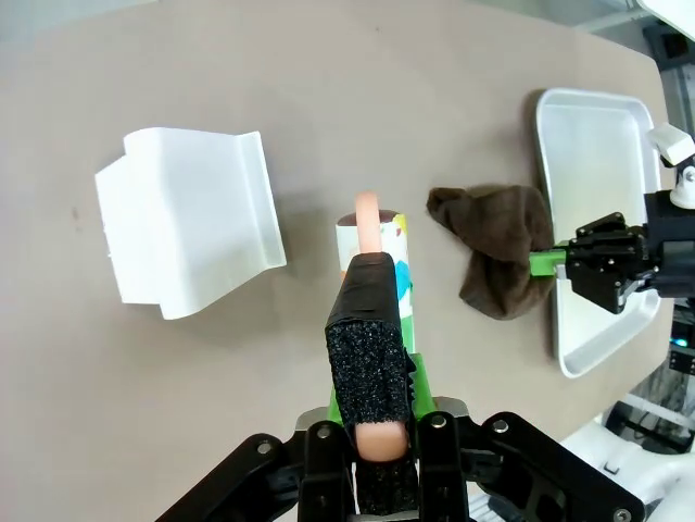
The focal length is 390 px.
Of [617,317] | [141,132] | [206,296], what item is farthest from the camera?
[617,317]

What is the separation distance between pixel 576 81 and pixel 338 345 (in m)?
0.529

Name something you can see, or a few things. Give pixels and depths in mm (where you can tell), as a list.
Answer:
- white holder (186, 228): 208 mm
- lint roller (378, 247)

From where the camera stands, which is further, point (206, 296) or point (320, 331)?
point (320, 331)

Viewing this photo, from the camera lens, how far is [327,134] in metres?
0.315

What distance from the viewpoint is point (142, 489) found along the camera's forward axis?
0.299 m

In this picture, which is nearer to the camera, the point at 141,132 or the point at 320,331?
the point at 141,132

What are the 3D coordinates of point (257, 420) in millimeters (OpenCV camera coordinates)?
(-88, 125, 333)

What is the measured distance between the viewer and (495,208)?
32.8 centimetres

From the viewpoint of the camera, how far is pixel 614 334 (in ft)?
1.679

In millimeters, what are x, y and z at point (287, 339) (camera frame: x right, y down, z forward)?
(-58, 50, 332)

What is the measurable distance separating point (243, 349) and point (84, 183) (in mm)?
190

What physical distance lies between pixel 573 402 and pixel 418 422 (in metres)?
0.535

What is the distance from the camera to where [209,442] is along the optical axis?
1.044ft

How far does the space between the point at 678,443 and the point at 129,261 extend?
327.6 centimetres

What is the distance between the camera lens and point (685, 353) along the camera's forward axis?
4.646 feet

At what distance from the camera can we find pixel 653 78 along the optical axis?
51.4 cm

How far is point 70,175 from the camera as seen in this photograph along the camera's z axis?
241 mm
